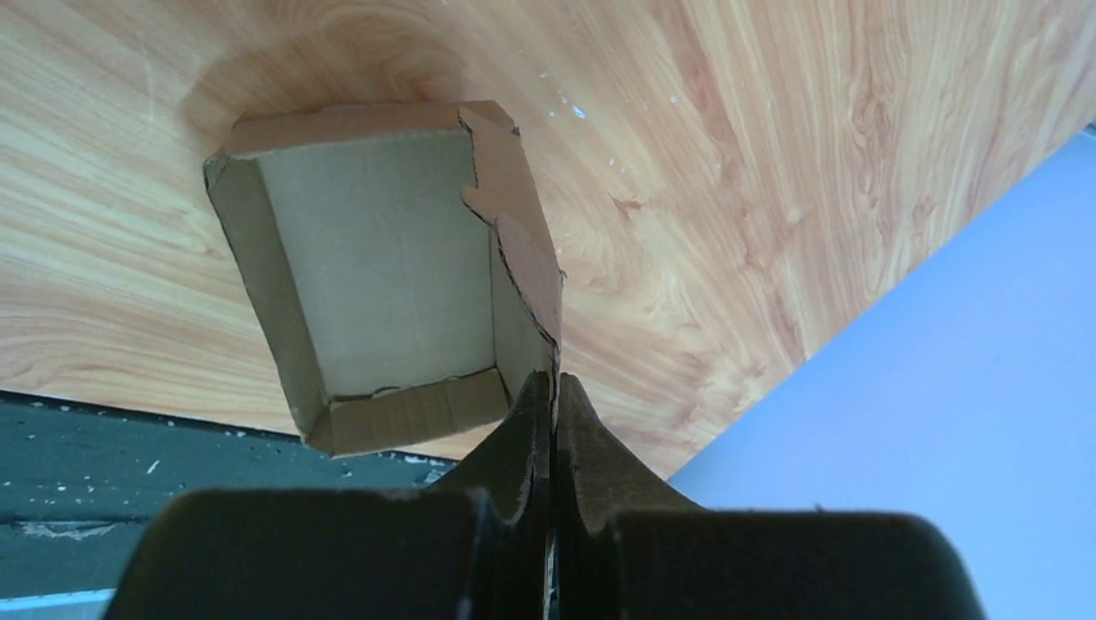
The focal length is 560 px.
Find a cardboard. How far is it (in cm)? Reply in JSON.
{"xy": [375, 200], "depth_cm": 20.3}
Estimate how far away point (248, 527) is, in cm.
3.2
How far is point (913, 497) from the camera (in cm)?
65.1
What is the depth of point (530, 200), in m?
0.163
